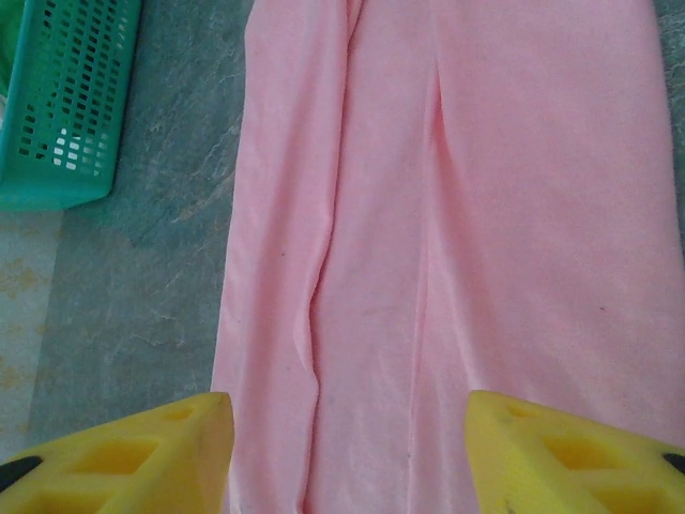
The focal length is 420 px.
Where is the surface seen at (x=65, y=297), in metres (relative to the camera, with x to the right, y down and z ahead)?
(-0.358, 0.055, 0.527)

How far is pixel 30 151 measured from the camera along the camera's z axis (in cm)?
38.3

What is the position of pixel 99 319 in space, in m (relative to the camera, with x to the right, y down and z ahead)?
(-0.260, 0.069, 0.436)

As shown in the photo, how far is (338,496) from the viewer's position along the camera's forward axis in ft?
0.617

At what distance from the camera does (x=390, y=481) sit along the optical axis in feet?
0.561

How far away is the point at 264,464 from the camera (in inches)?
8.90

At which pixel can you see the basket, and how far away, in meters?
(65, 95), 0.409 meters

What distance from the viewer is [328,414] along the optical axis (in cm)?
20.1

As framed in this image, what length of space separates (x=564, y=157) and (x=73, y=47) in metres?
0.476

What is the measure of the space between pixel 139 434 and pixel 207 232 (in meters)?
0.251

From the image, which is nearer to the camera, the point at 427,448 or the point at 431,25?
the point at 427,448

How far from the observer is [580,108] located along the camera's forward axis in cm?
14.5

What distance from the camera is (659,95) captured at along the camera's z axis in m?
0.130

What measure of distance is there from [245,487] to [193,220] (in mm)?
193

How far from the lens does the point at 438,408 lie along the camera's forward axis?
16.2 cm

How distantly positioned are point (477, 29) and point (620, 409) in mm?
154

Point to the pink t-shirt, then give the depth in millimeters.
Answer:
[448,214], 173 millimeters

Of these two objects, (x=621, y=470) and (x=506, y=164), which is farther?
(x=506, y=164)

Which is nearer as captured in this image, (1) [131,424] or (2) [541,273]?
(1) [131,424]
